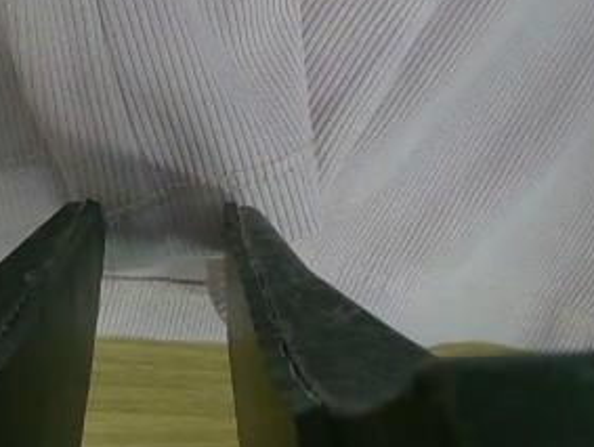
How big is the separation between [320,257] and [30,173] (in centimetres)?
8.0

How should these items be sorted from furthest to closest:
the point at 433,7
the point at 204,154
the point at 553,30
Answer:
1. the point at 553,30
2. the point at 433,7
3. the point at 204,154

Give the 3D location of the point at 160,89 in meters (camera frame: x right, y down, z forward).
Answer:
(-0.025, -0.024, 0.145)

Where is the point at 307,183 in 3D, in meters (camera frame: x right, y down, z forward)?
(0.002, -0.008, 0.167)

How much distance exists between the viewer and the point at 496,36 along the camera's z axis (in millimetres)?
199

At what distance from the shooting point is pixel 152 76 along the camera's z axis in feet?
0.47

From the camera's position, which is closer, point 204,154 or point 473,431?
point 473,431

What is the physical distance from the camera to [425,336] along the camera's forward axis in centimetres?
24.8

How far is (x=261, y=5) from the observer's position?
0.487ft

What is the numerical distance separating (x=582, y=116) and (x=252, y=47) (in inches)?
4.35

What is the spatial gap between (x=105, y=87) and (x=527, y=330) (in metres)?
0.16

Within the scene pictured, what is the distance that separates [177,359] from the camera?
0.699 ft

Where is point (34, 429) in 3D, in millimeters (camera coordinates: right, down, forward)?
(-28, 22, 88)

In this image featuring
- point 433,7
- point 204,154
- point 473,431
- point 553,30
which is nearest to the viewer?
point 473,431

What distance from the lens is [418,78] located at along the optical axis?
19.4 centimetres

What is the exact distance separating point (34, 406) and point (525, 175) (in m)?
0.17

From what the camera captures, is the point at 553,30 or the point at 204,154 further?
the point at 553,30

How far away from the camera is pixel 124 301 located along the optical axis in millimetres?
192

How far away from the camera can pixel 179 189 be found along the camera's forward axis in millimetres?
159

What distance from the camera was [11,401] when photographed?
76 millimetres

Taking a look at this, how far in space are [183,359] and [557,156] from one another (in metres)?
0.11

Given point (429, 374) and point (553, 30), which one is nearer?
point (429, 374)

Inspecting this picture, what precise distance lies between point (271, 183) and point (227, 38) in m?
0.03
